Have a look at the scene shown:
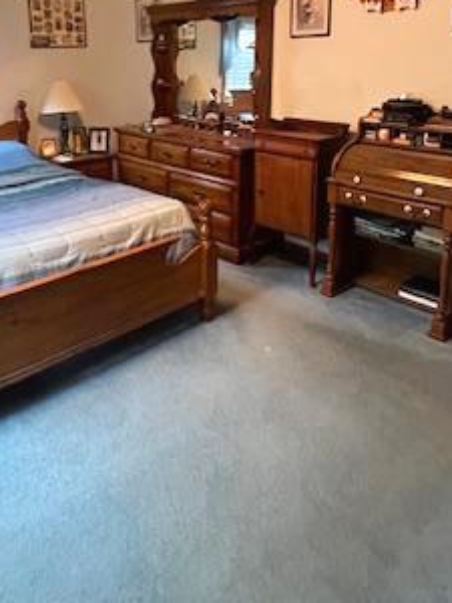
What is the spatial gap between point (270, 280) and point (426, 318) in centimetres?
94

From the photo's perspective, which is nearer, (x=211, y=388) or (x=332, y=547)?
(x=332, y=547)

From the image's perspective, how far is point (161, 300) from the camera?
9.20ft

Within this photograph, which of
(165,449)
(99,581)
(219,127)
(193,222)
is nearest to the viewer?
(99,581)

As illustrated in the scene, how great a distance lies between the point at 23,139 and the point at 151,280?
220cm

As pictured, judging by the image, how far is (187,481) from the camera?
2.08 metres

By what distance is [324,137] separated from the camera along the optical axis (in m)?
3.25

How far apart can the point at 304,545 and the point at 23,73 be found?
3.78m

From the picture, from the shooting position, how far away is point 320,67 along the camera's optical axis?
3374mm

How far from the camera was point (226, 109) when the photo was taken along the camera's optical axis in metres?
3.97

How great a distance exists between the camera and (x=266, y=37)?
3.48 meters

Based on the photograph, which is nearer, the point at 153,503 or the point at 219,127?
the point at 153,503

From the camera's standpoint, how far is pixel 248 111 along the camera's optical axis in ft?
12.6

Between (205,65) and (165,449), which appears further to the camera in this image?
(205,65)

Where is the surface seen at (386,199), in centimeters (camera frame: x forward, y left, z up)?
(293, -86, 57)

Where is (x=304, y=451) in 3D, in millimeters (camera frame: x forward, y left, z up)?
(2250, -281, -522)

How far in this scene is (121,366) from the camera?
2672 mm

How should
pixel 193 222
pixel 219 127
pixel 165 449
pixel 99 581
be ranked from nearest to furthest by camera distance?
pixel 99 581, pixel 165 449, pixel 193 222, pixel 219 127

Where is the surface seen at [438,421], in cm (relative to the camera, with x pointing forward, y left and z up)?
(244, -85, -44)

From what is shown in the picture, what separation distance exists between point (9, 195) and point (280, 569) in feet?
7.73

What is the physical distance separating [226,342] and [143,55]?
2.88m

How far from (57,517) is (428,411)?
5.02 ft

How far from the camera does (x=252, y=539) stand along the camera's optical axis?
191 centimetres
